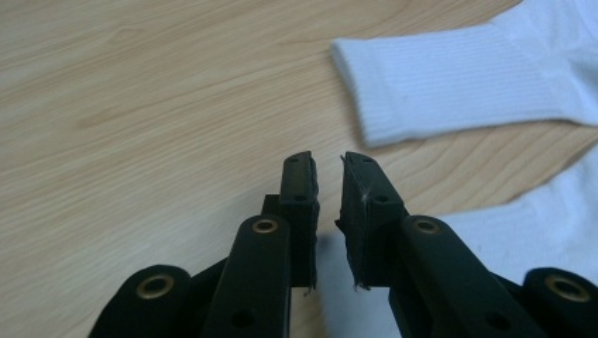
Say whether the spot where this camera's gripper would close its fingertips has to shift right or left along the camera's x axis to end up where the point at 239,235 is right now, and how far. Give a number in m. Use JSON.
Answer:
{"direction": "left", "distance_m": 0.024}

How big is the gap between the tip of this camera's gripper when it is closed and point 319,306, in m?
0.045

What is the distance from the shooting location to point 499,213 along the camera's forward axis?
0.128 meters

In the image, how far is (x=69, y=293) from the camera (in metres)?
0.117

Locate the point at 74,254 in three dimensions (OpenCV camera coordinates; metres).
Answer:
(-0.091, 0.035, 0.124)

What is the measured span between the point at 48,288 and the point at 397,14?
23.1cm

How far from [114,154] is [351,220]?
0.121 metres

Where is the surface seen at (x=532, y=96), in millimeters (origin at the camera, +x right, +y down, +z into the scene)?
(126, -39, 162)

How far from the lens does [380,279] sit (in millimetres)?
79

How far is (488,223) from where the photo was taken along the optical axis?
126mm

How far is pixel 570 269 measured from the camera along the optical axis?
117mm

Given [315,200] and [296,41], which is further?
[296,41]

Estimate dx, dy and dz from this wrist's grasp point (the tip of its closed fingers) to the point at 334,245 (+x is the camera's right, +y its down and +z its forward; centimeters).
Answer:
(0.4, 2.5, 1.1)

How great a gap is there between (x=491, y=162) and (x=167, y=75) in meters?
0.175

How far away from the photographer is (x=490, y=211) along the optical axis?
0.129 meters

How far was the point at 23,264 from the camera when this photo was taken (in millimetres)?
122

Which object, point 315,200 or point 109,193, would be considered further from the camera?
point 109,193

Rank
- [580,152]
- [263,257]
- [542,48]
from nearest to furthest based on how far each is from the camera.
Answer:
[263,257], [580,152], [542,48]

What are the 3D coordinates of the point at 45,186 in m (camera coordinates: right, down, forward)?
(-0.115, 0.008, 0.138)

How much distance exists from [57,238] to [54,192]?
0.91 inches

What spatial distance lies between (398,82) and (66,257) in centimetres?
17.7

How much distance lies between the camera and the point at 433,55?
0.582 feet

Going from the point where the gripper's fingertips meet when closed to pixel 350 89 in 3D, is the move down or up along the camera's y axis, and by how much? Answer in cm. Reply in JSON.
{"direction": "up", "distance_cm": 4.9}

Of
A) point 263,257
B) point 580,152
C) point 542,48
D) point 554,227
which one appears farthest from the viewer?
point 542,48

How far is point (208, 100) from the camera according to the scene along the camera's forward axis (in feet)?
0.533

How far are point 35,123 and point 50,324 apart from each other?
0.102 m
